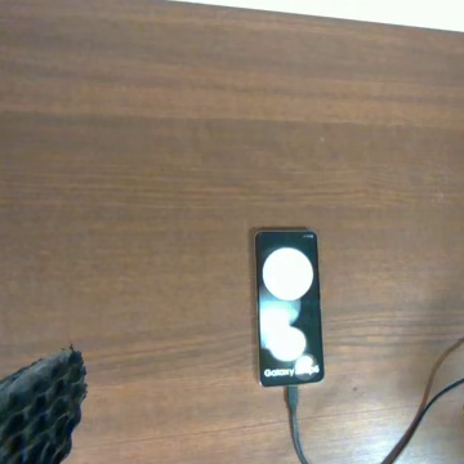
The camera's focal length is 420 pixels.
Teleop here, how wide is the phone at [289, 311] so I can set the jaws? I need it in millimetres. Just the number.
69
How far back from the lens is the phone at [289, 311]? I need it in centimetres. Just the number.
45.5
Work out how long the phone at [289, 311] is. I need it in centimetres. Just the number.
16.4
